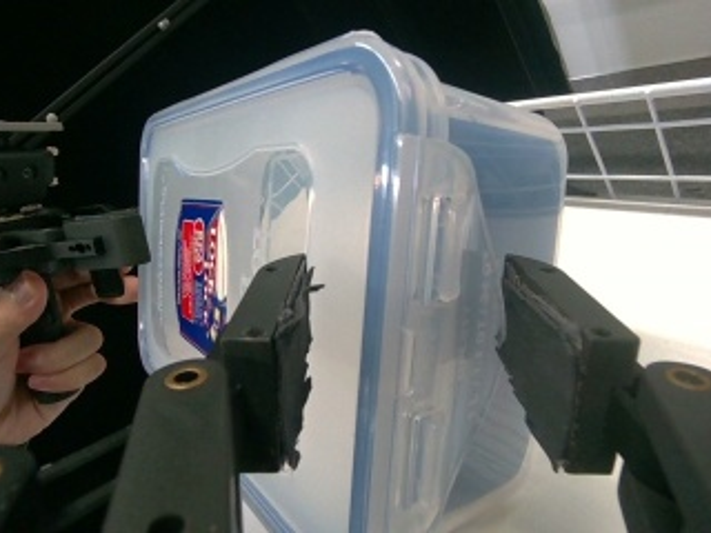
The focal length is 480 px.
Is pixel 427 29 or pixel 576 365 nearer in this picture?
pixel 576 365

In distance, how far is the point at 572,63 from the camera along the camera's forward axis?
5.717 ft

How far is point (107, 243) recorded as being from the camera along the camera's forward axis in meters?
0.222

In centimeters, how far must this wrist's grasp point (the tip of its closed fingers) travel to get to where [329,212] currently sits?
2.6

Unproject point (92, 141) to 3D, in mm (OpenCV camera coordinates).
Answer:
(-571, -273, 1052)

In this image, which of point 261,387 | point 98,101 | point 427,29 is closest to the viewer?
point 261,387

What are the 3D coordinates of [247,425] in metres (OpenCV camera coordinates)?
(-0.016, 0.023, 0.071)

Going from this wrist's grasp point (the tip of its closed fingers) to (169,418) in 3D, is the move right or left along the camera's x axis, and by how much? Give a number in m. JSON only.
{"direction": "left", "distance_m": 0.032}

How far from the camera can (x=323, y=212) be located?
0.118 m

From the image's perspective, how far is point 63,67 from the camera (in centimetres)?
99.9

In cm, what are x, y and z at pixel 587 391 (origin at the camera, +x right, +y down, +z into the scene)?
(3.4, 1.9, 7.1)

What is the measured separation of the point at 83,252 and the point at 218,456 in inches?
8.28

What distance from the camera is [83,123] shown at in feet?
3.396

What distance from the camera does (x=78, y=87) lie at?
1009mm

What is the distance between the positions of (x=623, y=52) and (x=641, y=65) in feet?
0.243

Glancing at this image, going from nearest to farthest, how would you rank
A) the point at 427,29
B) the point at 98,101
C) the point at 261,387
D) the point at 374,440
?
the point at 261,387, the point at 374,440, the point at 98,101, the point at 427,29

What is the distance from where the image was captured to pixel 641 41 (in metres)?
1.532

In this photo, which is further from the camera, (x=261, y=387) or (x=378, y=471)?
(x=378, y=471)

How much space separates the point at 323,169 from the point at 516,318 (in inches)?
2.22

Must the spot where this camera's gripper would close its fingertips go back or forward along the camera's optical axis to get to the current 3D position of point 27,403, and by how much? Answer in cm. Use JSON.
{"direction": "forward", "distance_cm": 16.6}

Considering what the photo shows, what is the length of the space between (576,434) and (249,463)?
0.164ft

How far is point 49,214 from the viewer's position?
0.273 metres

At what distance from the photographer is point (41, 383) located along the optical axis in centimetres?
27.1

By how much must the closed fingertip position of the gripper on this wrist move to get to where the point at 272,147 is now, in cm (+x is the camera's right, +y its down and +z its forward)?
(-3.6, -4.3, 3.7)

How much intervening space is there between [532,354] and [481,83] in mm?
1394

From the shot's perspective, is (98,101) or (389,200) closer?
(389,200)

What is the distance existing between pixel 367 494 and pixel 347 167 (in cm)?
6.6
